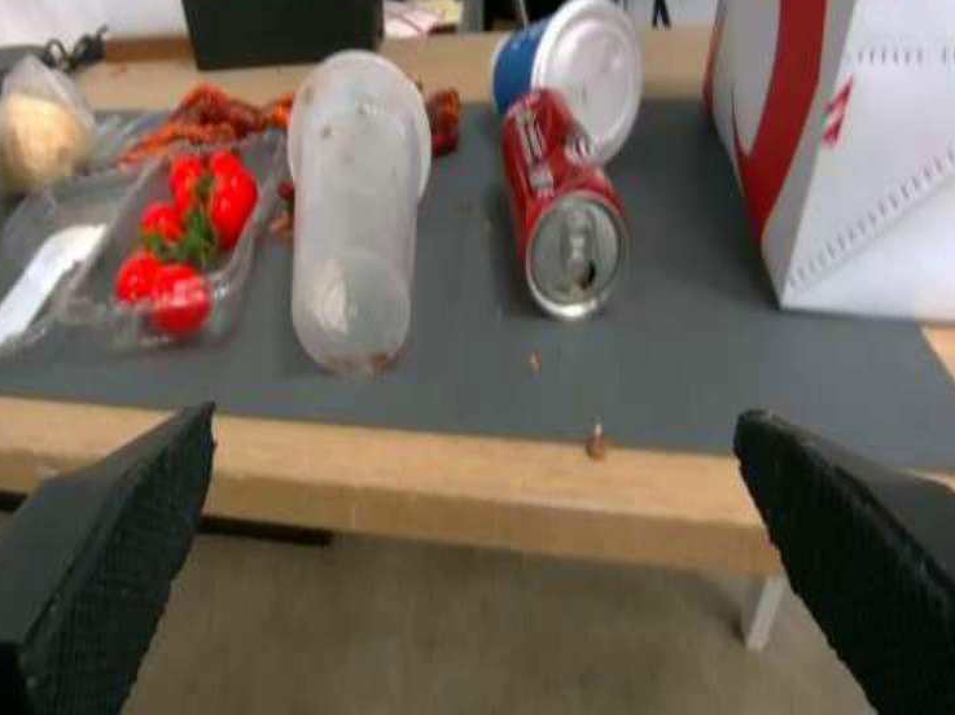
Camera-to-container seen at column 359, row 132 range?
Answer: 34.1 centimetres
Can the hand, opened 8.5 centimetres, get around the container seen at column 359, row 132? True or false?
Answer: True
